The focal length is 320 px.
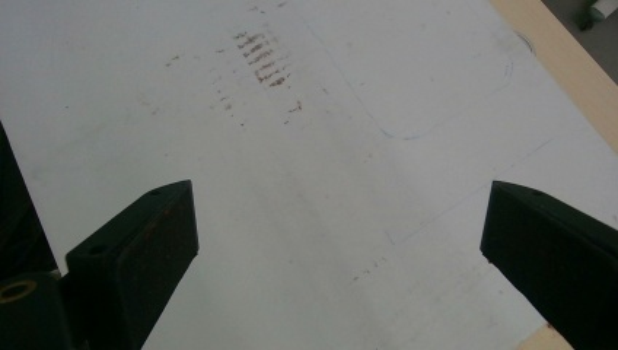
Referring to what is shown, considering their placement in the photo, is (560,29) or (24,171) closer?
(24,171)

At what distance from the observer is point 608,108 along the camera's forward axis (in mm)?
356

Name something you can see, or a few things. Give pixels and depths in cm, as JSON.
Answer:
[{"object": "white sheet", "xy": [306, 181], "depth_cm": 28.9}]

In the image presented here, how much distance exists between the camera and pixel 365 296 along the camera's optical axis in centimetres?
26.6

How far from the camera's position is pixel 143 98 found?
0.299m

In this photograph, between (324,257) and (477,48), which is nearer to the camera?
(324,257)

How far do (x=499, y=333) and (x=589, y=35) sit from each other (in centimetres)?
161.2

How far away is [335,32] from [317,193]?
175 millimetres

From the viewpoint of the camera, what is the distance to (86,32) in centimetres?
31.4

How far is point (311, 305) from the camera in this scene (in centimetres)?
26.1

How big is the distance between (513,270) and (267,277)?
209 millimetres

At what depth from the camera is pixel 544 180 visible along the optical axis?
12.14 inches

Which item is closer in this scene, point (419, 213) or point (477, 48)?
point (419, 213)

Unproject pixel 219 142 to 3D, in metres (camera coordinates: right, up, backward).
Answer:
(-0.083, 0.030, -0.293)

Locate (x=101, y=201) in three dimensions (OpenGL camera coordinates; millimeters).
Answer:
(-178, -24, -271)

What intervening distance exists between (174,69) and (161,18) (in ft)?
0.206

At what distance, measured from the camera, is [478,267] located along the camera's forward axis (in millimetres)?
280

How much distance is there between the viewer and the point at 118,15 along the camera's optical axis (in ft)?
1.055
